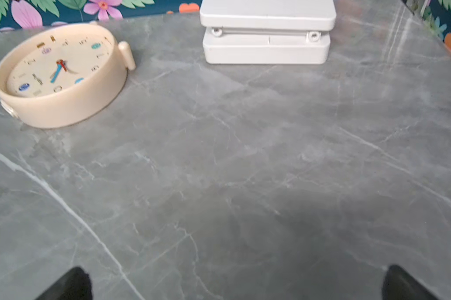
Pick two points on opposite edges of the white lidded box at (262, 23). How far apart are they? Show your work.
Physical size ≈ 13.0 cm
Edges: (201, 23), (334, 24)
Apparent size = √((334 - 201)² + (24 - 23)²) = 133 px
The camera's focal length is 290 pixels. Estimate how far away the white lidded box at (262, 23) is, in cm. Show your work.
Distance = focal length · physical size / apparent size = 290 · 13.0 / 133 = 28.3 cm
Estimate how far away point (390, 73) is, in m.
0.31
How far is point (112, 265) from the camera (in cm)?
20.4
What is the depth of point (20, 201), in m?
0.24
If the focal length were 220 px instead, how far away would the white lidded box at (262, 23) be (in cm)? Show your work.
Distance = focal length · physical size / apparent size = 220 · 13.0 / 133 = 21.5 cm
